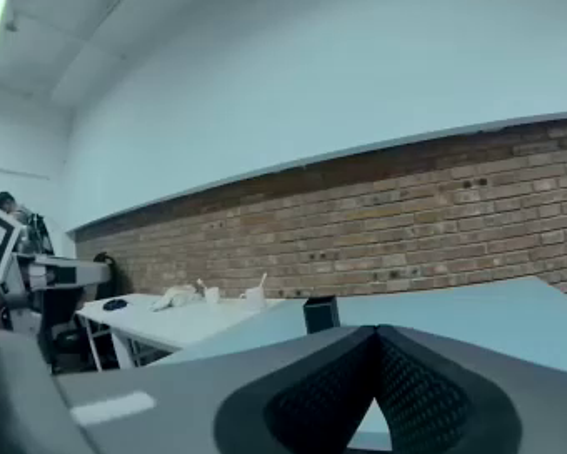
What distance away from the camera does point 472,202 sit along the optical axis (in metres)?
0.80

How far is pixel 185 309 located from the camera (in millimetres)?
1369

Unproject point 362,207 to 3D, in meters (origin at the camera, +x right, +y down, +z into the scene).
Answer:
(0.344, -0.083, 1.079)

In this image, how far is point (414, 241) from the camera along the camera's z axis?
0.95m

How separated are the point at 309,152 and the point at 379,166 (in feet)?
1.03

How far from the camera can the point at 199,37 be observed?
4.973 ft

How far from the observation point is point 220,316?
1.16m

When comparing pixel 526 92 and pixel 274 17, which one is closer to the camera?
pixel 526 92

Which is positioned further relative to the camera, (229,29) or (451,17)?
(229,29)

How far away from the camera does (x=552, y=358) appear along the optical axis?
0.842 feet

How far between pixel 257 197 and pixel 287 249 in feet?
1.09

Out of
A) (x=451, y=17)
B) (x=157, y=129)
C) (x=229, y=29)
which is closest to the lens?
(x=451, y=17)

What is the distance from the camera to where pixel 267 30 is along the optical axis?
3.950 feet

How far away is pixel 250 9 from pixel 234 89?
542 millimetres

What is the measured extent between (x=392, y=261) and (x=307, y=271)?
0.42 meters

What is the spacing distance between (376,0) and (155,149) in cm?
161.7

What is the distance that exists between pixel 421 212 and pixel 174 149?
1496 millimetres

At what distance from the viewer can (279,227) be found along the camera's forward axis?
1.34m

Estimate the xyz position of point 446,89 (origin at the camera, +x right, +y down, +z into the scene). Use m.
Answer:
(0.580, -0.531, 0.729)

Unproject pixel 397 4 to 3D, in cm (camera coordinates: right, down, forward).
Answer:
(42.9, -101.5, 81.1)

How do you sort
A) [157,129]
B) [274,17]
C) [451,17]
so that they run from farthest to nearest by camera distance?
[157,129], [274,17], [451,17]

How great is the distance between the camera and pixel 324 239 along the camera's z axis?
1.19 m

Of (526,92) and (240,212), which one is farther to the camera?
(240,212)
